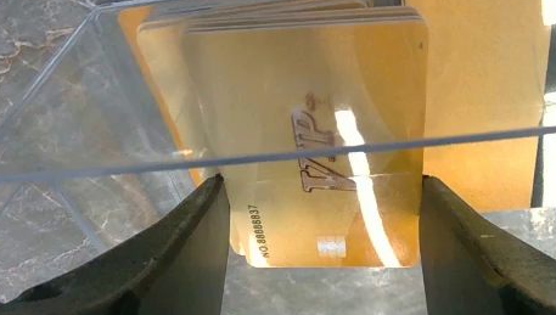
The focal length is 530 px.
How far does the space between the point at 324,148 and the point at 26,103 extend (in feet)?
0.293

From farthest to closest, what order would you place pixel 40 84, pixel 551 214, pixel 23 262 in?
1. pixel 23 262
2. pixel 551 214
3. pixel 40 84

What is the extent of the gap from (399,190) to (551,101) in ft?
0.158

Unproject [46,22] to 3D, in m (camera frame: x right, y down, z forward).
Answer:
(-0.060, -0.036, 0.142)

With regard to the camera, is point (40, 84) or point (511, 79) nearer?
point (511, 79)

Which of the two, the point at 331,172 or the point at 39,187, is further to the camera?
the point at 39,187

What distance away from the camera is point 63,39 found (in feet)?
0.476

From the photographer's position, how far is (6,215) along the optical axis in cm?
20.2

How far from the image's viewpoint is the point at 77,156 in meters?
0.177

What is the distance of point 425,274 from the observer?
13.6cm

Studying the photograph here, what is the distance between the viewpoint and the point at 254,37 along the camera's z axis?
125 mm

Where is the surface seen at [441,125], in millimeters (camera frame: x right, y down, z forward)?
(47, -9, 147)

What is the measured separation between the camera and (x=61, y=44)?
146mm

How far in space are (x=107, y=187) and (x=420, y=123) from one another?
0.362 ft

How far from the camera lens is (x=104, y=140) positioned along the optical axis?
0.561 ft

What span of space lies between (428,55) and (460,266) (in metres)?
0.058

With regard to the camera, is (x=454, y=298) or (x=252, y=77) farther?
(x=252, y=77)

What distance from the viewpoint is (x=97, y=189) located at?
7.36 inches

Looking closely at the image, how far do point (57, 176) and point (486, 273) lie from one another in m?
0.148

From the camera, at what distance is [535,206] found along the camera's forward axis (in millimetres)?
165

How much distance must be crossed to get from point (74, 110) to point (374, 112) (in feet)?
0.295

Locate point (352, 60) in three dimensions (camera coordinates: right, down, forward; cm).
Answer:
(1.8, -2.3, 12.4)

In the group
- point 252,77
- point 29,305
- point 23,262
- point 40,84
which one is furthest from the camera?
point 23,262
